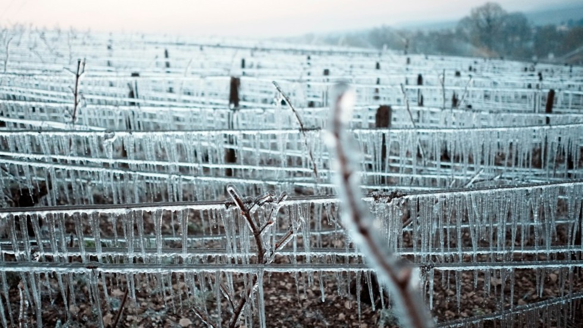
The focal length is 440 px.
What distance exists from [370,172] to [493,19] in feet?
113

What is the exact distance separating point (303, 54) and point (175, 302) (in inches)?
494

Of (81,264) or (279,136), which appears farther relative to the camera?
(279,136)

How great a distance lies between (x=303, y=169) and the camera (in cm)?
341

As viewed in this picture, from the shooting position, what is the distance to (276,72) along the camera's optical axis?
28.9ft

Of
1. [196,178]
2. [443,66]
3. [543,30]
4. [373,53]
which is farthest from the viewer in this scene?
[543,30]

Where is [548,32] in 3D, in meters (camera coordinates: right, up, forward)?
(18.58, 9.52, 31.58)

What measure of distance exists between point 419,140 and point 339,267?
8.53ft

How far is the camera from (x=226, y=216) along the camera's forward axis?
69.7 inches

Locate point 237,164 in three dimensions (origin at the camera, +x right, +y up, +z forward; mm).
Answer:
(-442, 0, 3543)

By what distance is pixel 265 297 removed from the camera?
339cm

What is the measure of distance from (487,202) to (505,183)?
7.14 ft

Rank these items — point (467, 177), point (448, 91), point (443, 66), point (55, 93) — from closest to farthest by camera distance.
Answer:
point (467, 177) → point (55, 93) → point (448, 91) → point (443, 66)

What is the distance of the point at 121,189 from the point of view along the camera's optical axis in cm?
433

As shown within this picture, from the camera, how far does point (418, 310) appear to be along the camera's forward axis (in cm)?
46

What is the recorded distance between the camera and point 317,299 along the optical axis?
335 cm

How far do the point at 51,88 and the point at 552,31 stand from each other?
3440 cm

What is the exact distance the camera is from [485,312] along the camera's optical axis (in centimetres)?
327

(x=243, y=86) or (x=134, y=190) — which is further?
(x=243, y=86)

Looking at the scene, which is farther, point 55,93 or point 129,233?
point 55,93

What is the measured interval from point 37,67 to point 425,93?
7.27m

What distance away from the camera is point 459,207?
2.10 m

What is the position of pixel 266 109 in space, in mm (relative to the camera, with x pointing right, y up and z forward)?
(-231, 500, 3986)
